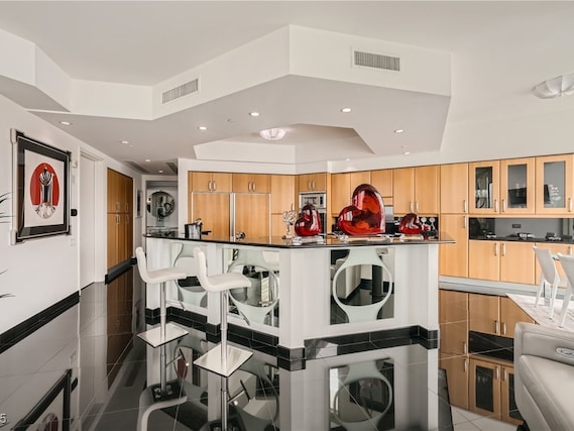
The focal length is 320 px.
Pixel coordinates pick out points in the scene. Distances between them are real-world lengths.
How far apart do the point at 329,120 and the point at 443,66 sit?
1.23 m

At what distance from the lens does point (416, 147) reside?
5382mm

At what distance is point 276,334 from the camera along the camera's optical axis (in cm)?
289

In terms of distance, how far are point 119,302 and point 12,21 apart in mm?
3457

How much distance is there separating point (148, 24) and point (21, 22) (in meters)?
0.97

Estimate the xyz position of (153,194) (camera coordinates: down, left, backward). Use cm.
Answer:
(-62, 391, -908)

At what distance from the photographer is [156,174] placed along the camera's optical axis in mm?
8910

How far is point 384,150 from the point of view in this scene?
558cm

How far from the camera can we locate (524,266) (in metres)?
4.98

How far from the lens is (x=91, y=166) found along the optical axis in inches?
219

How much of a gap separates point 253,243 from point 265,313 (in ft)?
2.30

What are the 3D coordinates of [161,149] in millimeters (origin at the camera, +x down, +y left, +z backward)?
(-1098, 2101, -5199)

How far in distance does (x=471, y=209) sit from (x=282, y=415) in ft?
15.7

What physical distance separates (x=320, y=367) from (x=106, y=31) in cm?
319

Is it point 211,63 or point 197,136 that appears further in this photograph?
point 197,136

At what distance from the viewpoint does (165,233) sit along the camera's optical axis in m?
4.13

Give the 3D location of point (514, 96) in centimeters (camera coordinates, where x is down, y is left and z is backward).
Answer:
(-150, -286, -412)

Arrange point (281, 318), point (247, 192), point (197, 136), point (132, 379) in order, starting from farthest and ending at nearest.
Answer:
point (247, 192) → point (197, 136) → point (281, 318) → point (132, 379)

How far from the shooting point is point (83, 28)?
7.82ft

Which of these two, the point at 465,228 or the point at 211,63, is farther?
the point at 465,228

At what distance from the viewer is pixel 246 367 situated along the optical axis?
253 cm

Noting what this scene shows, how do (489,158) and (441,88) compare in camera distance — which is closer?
(441,88)

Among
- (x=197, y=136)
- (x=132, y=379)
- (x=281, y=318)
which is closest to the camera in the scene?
(x=132, y=379)
